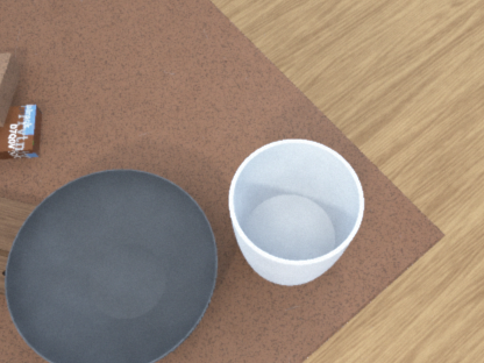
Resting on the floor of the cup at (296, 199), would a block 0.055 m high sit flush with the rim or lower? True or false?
true
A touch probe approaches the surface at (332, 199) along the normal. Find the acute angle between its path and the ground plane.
around 5 degrees
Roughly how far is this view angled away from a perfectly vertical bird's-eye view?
around 24 degrees
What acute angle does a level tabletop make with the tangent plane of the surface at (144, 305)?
around 1 degree
